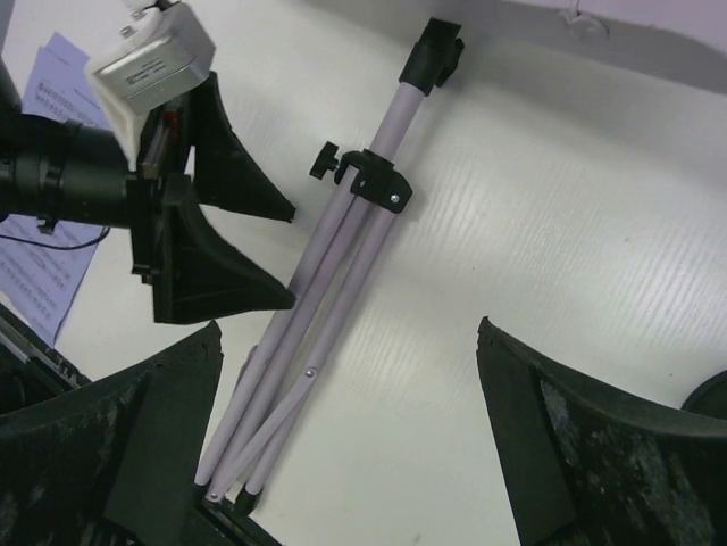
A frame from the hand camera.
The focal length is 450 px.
Does the tripod at pixel (341, 250) lie on the left-hand or right-hand side of the gripper?
Left, I think.
How far ahead of your fingertips is the tripod at pixel (341, 250), counting only the way the gripper faces?
Around 154 millimetres forward.
